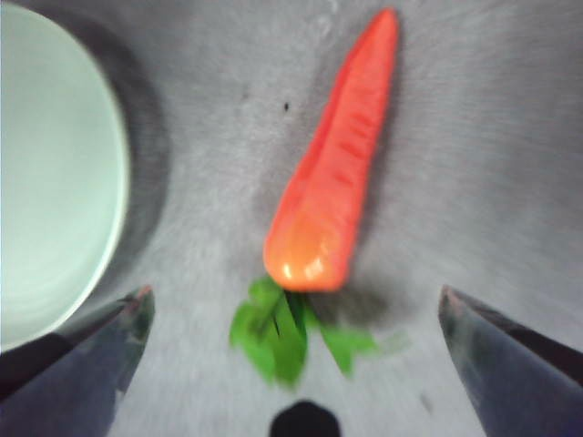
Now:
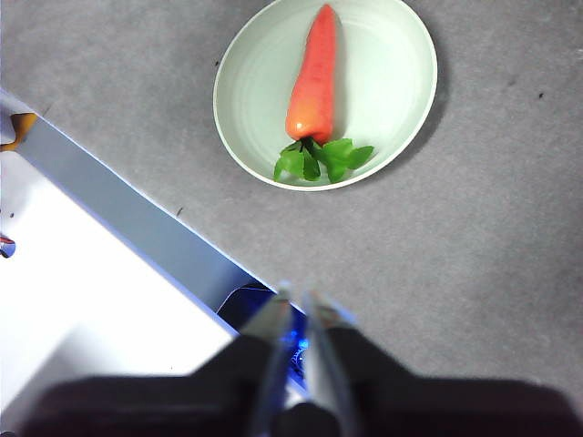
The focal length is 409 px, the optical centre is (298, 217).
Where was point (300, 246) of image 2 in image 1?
hidden
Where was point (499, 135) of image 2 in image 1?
[248, 182]
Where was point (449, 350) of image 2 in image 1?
out of view
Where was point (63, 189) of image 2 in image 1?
out of view
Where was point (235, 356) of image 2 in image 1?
on the gripper
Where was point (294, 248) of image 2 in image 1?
hidden
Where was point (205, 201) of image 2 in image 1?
out of view
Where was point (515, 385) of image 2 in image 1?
on the gripper
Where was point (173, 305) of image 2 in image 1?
out of view
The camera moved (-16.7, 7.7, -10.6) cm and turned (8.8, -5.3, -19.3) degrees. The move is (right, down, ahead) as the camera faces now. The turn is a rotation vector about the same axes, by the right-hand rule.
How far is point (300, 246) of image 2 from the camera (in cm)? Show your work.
Match in image 1: hidden, so can't triangulate
Depth ~ 35.8 cm
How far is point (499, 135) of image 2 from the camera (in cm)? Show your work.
Match in image 1: (248, 182)
Lens distortion: small
Without the rotation = (248, 182) rotated by (-8.8, 5.3, 19.3) degrees = (289, 236)
Parallax in x = 289 - 499 = -210 px
Pixels from centre = 289 - 298 = -9 px
Depth = (focal length * move right - pixels from centre * move ahead) / parallax = (409 * (-16.7) - (-9) * (-10.6)) / (-210) = (-6830.3 - 95.4) / (-210) = -6925.7 / (-210) = 33.0 cm
